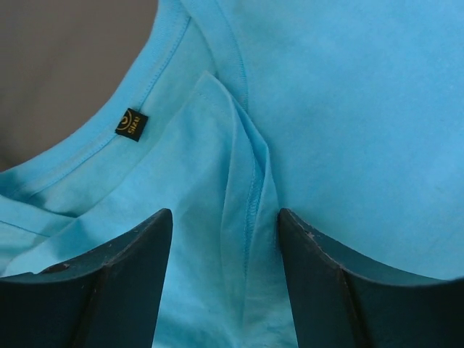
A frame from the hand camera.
Prompt: In a vertically flipped version of this photo, is the turquoise t-shirt seen at (320, 109) on the right or left?
Response: Right.

Prompt: The turquoise t-shirt seen at (320, 109) gets reached by a sideways scan starting at the image centre if the scan goes which way, right or left?
Response: Right.

Prompt: Would a small rightward step of the gripper, as seen by the wrist camera, shrink its side-to-side gap to the small dark tag seen at (131, 126)?
Response: No.

